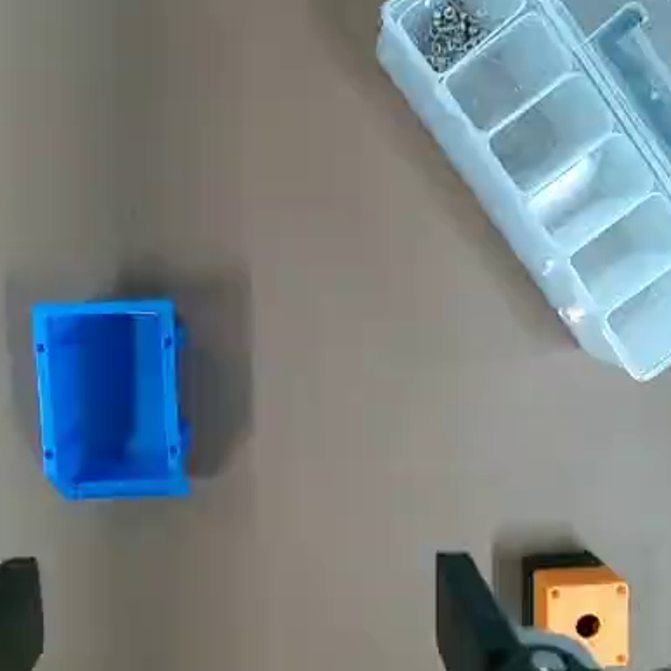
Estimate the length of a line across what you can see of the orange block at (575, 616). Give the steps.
Physical span ≈ 7.8 cm
Opposite edges: (534, 616), (628, 616)
Span in the image = 628 − 534 = 94 px
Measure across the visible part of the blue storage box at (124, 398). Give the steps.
Physical span ≈ 11.2 cm
Opposite edges: (40, 403), (177, 395)
Span in the image = √((177 − 40)² + (403 − 395)²) = 137 px
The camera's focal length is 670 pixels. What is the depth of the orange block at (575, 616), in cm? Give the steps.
Distance from the camera = focal length × physical span ÷ span in the image = 670 × 7.8 ÷ 94 = 55.6 cm
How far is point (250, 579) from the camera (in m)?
0.639
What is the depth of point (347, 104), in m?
0.596
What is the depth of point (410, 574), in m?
0.640
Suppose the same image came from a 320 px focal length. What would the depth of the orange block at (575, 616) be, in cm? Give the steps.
Distance from the camera = focal length × physical span ÷ span in the image = 320 × 7.8 ÷ 94 = 26.6 cm
